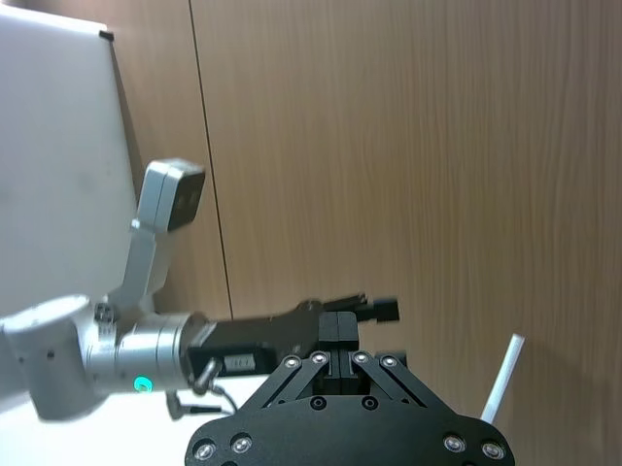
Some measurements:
Which is closer to the camera if you compare the straw at (504, 377) and the spot at (131, 179)?
The straw at (504, 377).

The spot at (87, 89) — depth?
0.806 m.

Which has the larger distance to the camera, the spot at (402, 300) or the spot at (194, 56)?
The spot at (194, 56).

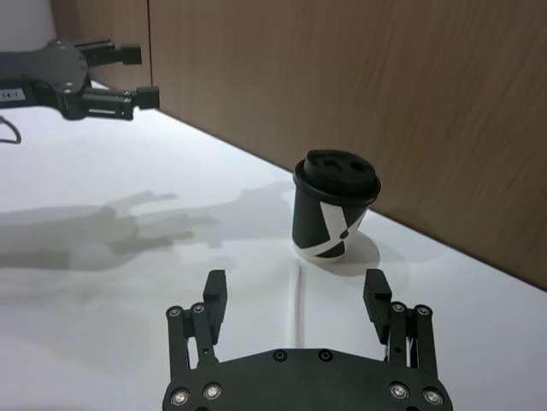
Which is closer to the camera if you compare the spot at (512, 167) and the spot at (128, 152)?
The spot at (512, 167).

The straw at (296, 295) — depth?
0.332 m.

Which has the larger distance to the camera, the spot at (359, 150) or the spot at (175, 370)?
The spot at (359, 150).

